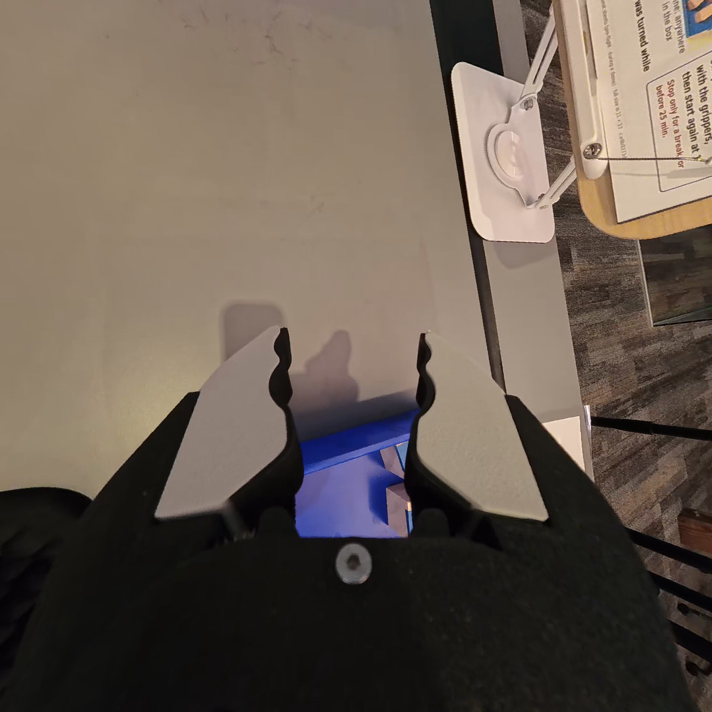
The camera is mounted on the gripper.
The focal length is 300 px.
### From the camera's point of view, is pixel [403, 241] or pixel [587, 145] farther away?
pixel [403, 241]

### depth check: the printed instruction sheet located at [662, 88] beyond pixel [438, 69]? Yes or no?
no

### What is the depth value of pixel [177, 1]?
roughly 246 millimeters

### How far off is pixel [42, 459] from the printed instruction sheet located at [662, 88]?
roughly 510 millimeters

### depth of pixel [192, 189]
roughly 243 millimeters

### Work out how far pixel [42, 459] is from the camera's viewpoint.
roughly 197 millimeters

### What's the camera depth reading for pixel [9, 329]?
roughly 193 millimeters

